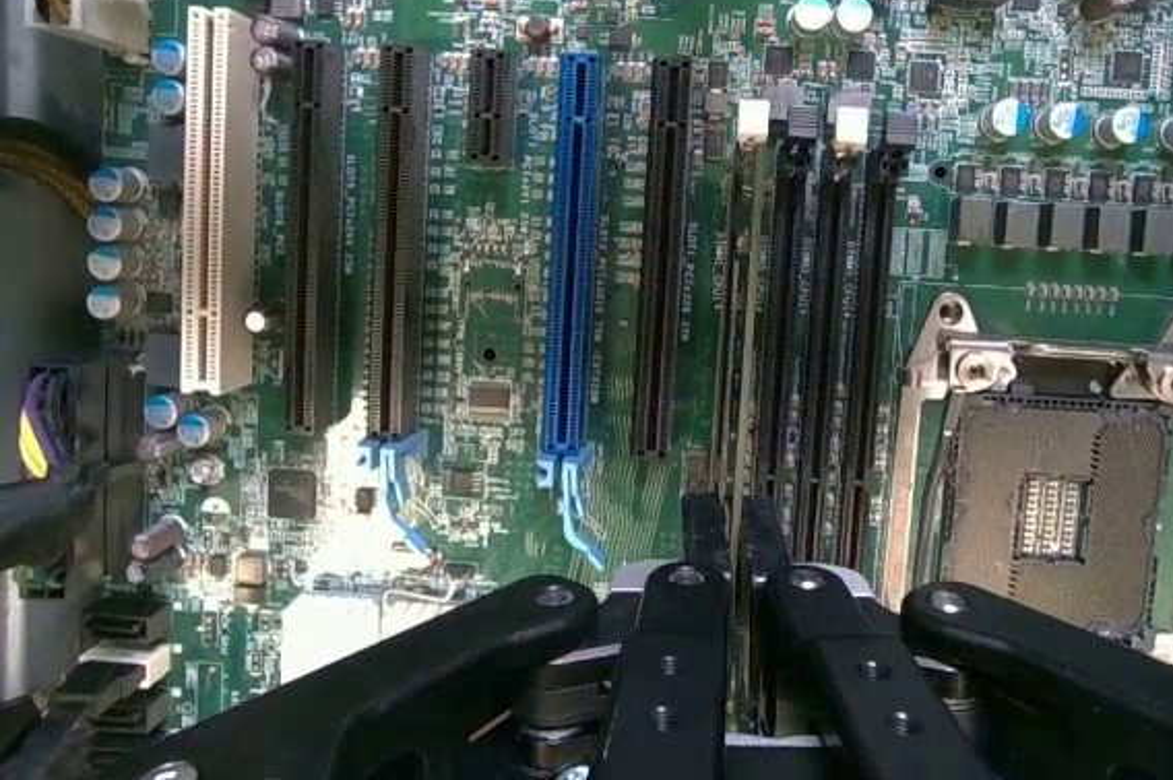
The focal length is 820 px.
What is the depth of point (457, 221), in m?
0.19
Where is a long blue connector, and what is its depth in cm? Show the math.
Location: (577, 263)
Edge pixels: (562, 458), (583, 52)
Span in pixels = sqrt((583 - 562)^2 + (458 - 52)^2) = 407 px
Actual span ≈ 9.1 cm
Depth = focal length * actual span / span in pixels = 820 * 9.1 / 407 = 18.3 cm
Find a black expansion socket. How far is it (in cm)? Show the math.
Location: (663, 263)
Edge pixels: (650, 455), (674, 59)
Span in pixels = sqrt((674 - 650)^2 + (455 - 59)^2) = 397 px
Actual span ≈ 8.9 cm
Depth = focal length * actual span / span in pixels = 820 * 8.9 / 397 = 18.4 cm
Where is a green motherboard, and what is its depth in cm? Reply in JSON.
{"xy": [478, 347], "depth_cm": 19.3}
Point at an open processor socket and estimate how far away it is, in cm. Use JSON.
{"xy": [1054, 504], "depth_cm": 19.0}
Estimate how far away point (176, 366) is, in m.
0.19
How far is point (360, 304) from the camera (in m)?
0.19
